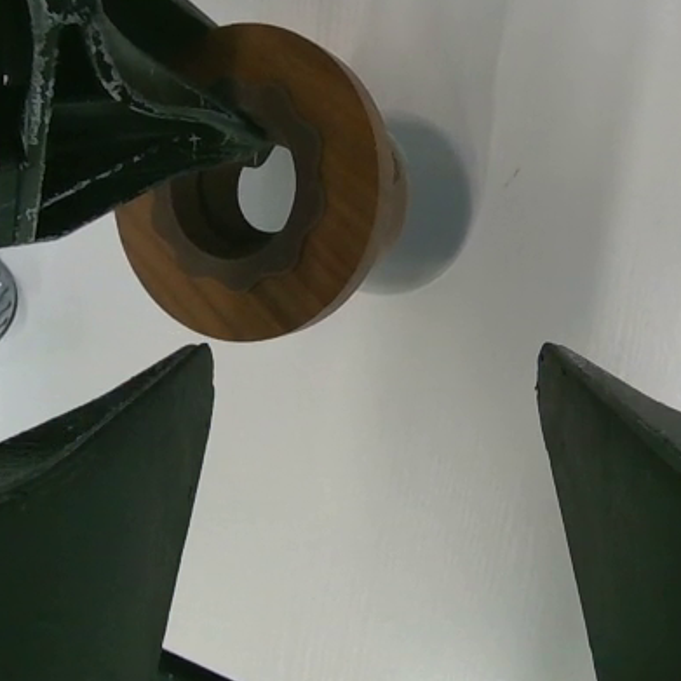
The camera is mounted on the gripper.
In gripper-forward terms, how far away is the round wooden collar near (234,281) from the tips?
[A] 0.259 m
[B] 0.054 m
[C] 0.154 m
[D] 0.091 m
[B] 0.054 m
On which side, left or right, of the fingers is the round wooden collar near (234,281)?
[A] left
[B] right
[A] left
